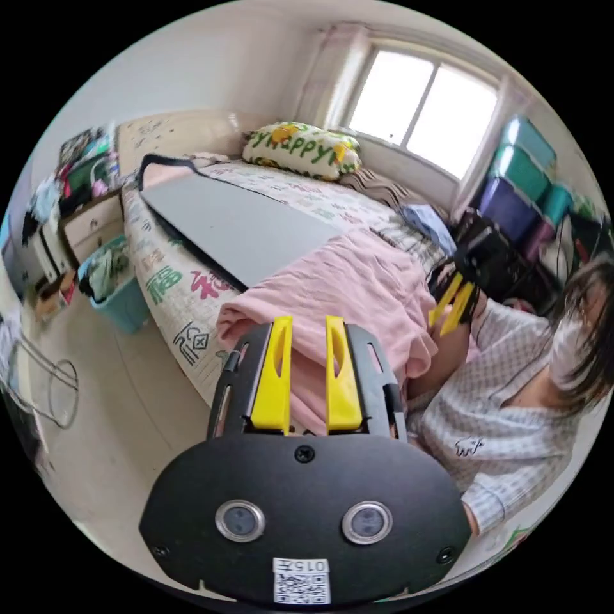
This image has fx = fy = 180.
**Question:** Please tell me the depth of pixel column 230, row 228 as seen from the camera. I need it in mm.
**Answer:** ~485 millimetres

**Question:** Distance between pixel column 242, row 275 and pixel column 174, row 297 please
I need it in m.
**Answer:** ~0.160 metres

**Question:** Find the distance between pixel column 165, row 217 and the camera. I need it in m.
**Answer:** ~0.487 metres

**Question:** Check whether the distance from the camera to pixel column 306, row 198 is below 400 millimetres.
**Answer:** no

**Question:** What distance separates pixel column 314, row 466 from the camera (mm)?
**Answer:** ~42 millimetres

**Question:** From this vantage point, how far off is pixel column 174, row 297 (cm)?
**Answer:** ~32.2 centimetres

